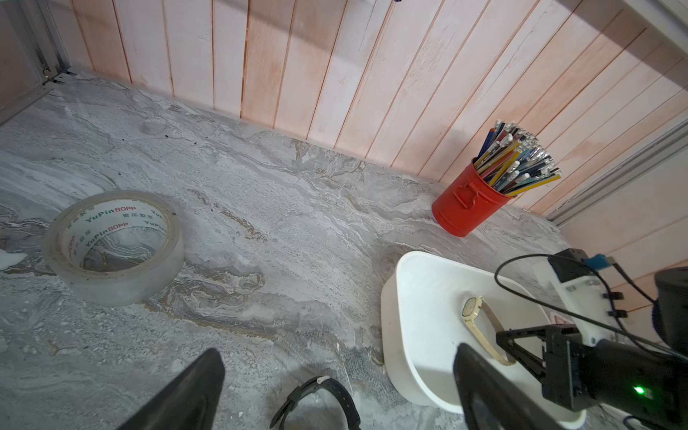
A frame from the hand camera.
Relative to the tape roll, is steering to the right a move toward or away from it?

Away from

Seen from the reverse side of a transparent slide of this photo, which side of the white-strapped gold watch is the tape roll on: right or left?

Right

Using top-left origin pixel coordinates, which of the tape roll or the white-strapped gold watch has the maximum vertical coordinate?

The white-strapped gold watch

If you had to nudge the white-strapped gold watch into the gripper's reach, which direction, right or left, in the camera frame would you nudge it?

Left

Reading the photo as a north-up map, which of the white-strapped gold watch or the tape roll would you reach first when walking in from its southern edge?

The white-strapped gold watch

